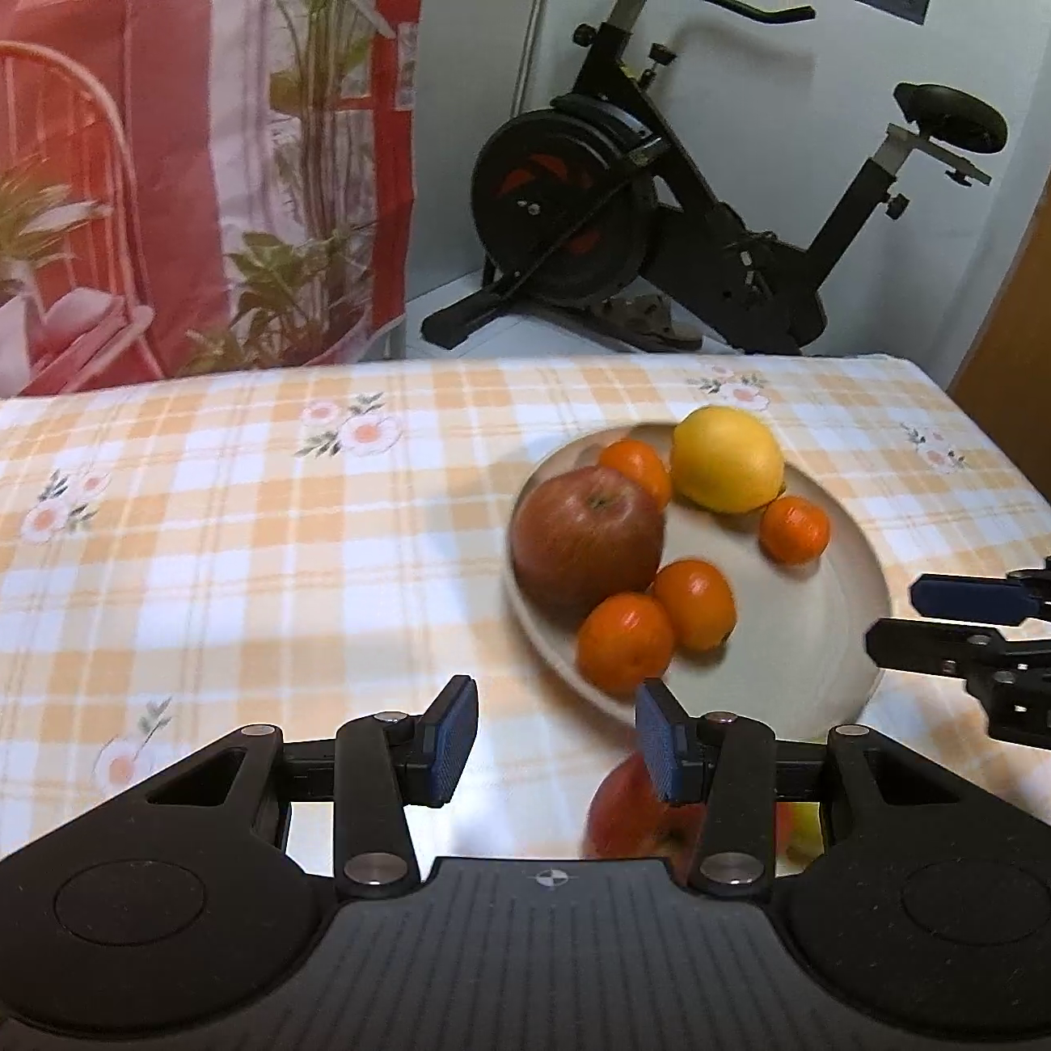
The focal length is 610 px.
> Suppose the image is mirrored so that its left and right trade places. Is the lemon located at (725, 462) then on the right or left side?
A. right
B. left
B
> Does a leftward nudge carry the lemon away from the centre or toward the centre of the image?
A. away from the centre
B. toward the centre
B
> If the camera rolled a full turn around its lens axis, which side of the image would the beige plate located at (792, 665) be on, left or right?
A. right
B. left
A
